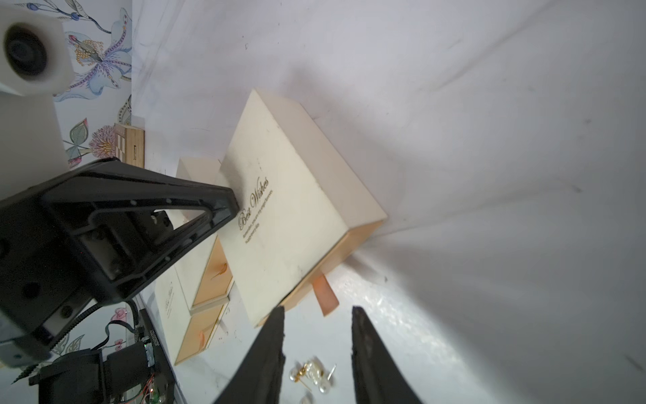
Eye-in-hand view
If you stretched a string from the surface at <88, 109> straight to the surface at <197, 133>, how long would it be in centimetres? Roughly is fine. 47
Depth reading at the surface at <584, 228> in centimetres? Roughly is fine. 7
Depth estimate for the surface at <86, 41>, please. In centimetres, please. Roughly is fine. 49
I'd like to know which is nearer the camera: the surface at <197, 133> or the surface at <88, 109>. surface at <197, 133>
What is the distance between the camera and the surface at <111, 233> in centimetres? Roughly is fine. 11
Measure the surface at <361, 287> to the surface at <584, 228>, straight line. In centimetres, please. Roughly is fine. 9
Estimate the camera's range to the surface at <361, 287>. In centimetres, please. Roughly is fine. 12
need distance the surface at <347, 39> to the surface at <86, 41>
In centimetres, please. Roughly is fine. 68
